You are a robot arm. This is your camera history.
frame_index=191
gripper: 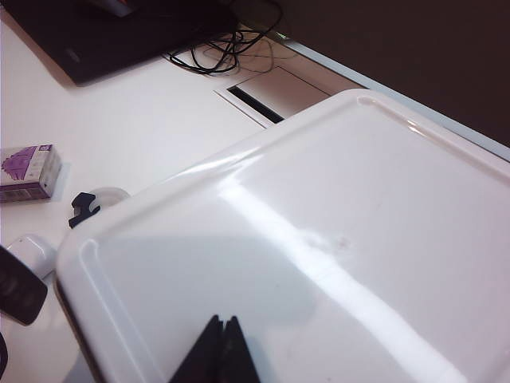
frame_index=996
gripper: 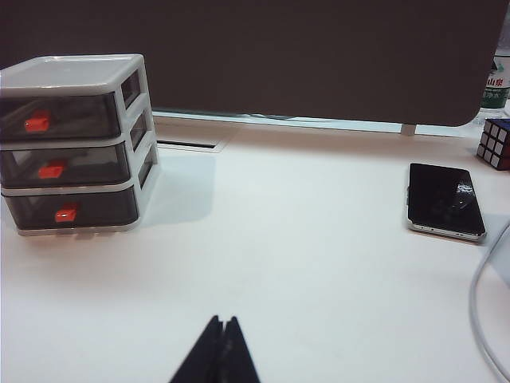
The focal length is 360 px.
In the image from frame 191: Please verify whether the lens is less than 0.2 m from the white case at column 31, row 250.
no
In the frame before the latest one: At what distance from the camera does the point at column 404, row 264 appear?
0.142 m.
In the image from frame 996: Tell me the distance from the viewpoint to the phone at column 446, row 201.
It's 0.420 m away.
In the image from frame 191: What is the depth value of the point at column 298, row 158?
Approximately 0.179 m.
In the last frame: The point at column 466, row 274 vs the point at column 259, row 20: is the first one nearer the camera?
yes
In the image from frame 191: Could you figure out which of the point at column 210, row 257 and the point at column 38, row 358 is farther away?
I'd go with the point at column 38, row 358.
